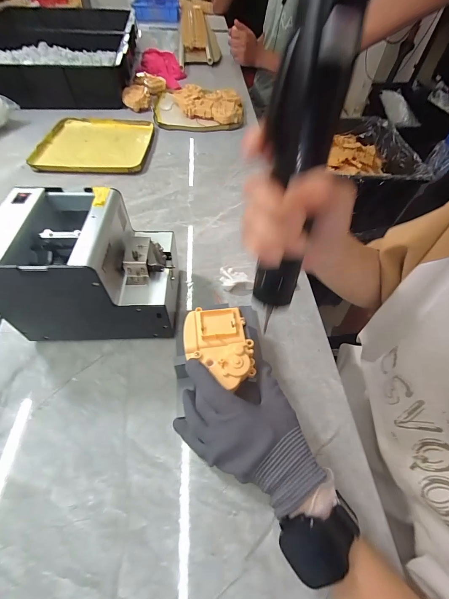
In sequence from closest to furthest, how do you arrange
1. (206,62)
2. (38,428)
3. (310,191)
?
1. (310,191)
2. (38,428)
3. (206,62)

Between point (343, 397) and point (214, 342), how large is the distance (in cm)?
17.2

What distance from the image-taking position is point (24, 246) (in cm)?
29.9

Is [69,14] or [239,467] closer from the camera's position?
[239,467]

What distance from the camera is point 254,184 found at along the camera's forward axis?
1.873 feet

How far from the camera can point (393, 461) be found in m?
0.308

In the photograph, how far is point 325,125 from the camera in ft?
0.541

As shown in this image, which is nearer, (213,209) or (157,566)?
(157,566)

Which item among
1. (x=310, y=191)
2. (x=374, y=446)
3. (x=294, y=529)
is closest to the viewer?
(x=310, y=191)

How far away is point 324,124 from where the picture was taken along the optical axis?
16.4 centimetres

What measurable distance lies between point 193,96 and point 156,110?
11.5 centimetres

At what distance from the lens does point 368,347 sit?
0.369 metres

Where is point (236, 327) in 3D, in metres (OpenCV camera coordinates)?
(0.014, 0.032, 0.316)

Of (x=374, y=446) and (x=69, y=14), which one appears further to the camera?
(x=69, y=14)

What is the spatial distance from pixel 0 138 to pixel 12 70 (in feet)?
0.657

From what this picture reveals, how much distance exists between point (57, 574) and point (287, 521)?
20.0cm

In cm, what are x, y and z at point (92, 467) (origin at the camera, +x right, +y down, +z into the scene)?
(-13.2, 16.9, 28.7)

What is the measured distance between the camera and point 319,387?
13.33 inches

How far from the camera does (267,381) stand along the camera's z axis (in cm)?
29.1

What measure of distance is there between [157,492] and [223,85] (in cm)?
124.5

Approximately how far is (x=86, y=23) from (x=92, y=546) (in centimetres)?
167.8

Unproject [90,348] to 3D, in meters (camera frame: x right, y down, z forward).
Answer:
(-0.171, 0.062, 0.358)

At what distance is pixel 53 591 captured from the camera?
0.785 ft
